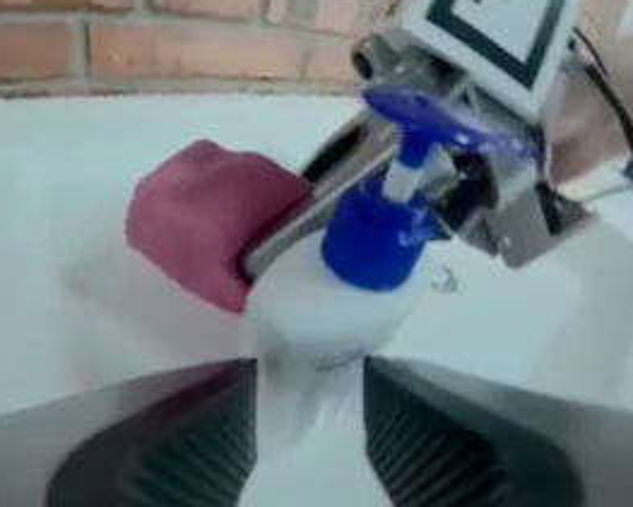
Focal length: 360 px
[INFO] point column 208, row 114 distance to camera (inches): 13.7
[INFO] depth reading for point column 578, row 166 (inches): 6.2
[INFO] point column 116, row 253 vs point column 229, row 200 depth delta (inches): 3.1
[INFO] more remote of point column 85, row 181 and point column 152, row 229: point column 85, row 181
[INFO] distance camera to point column 304, row 210 (inches): 6.1
